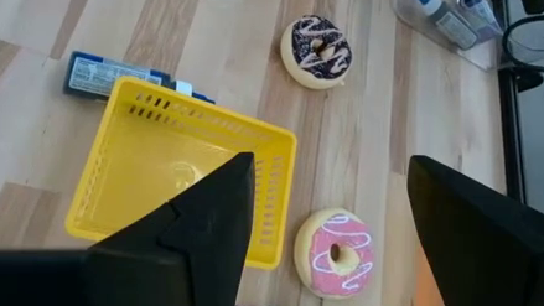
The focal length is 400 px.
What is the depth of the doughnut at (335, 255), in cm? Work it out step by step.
Actual size ≈ 7.8 cm
Opposite edges: (333, 208), (333, 297)
Apparent size = 297 - 208 = 89 px
Distance from the camera = focal length * actual size / apparent size = 400 * 7.8 / 89 = 35.1 cm
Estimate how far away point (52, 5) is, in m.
0.34
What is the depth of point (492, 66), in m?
0.66
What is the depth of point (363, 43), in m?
0.52
